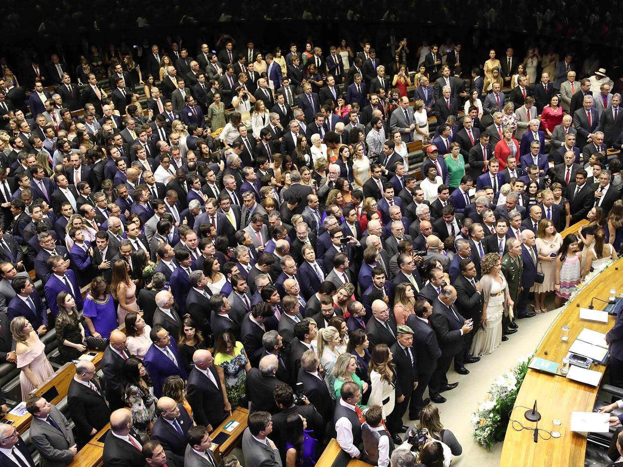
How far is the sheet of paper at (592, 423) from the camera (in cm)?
531.6
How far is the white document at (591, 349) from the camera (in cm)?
622.7
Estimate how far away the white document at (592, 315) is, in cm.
675.0
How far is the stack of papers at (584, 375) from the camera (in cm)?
593.0
